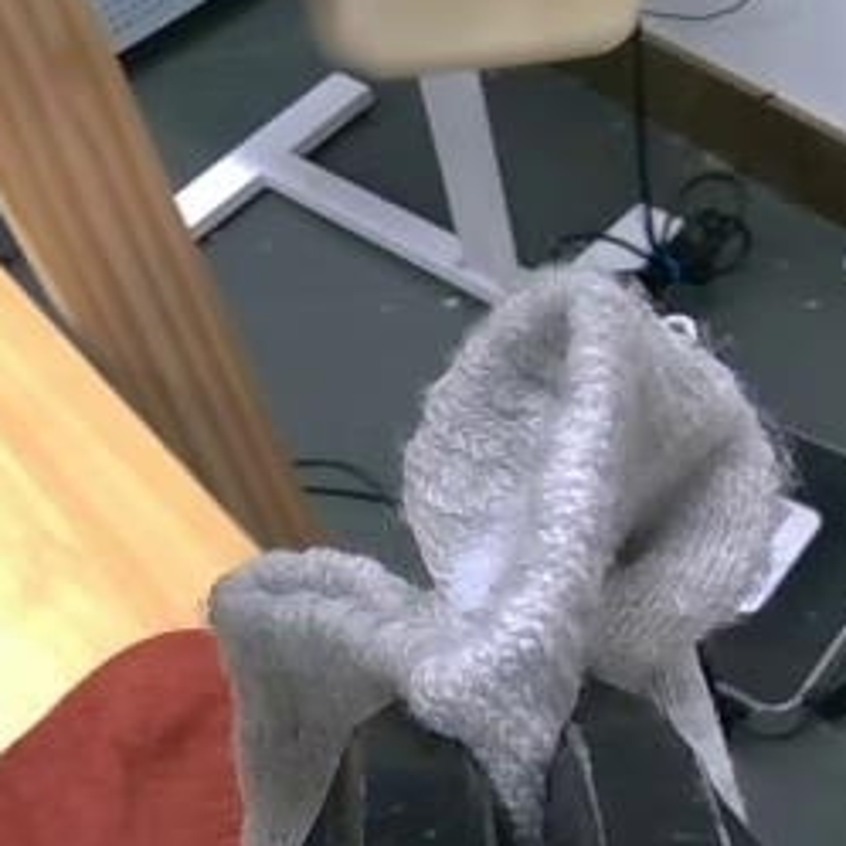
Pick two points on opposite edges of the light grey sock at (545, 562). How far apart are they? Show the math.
True size: about 4.6 cm
Opposite edges: (211, 621), (780, 521)
Size in pixels = sqrt((780 - 211)^2 + (621 - 521)^2) = 578 px
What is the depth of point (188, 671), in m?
0.308
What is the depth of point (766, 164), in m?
1.225
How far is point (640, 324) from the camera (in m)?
0.100
